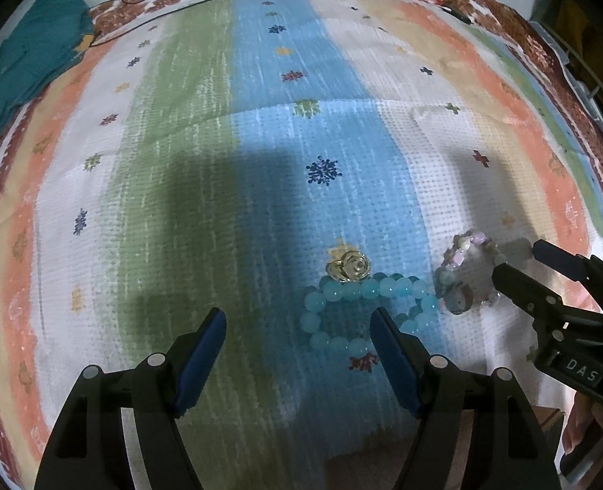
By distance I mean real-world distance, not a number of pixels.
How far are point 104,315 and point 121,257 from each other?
0.039m

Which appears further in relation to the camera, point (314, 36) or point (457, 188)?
point (314, 36)

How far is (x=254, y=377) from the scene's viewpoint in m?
0.115

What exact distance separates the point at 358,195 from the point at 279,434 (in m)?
0.148

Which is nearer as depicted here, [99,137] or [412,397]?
[412,397]

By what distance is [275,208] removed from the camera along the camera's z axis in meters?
0.146

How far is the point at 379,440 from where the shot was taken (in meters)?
0.108

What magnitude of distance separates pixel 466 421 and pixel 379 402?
70 millimetres

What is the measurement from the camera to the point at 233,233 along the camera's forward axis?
0.139 metres

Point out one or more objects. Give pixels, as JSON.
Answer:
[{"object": "light blue bead bracelet", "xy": [357, 306]}, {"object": "gold ring", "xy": [349, 265]}]

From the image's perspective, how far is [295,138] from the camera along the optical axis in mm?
161

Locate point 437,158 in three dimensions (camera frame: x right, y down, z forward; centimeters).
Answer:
(10.3, -6.5, 15.9)

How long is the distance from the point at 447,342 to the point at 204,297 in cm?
14.8

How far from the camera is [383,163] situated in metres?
0.156

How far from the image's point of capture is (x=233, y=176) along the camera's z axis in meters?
0.151

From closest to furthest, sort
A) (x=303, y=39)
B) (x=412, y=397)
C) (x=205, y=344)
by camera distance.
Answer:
(x=412, y=397)
(x=205, y=344)
(x=303, y=39)

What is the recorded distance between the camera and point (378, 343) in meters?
0.100

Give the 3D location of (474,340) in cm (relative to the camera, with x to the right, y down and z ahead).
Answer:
(11.6, 6.3, 12.7)
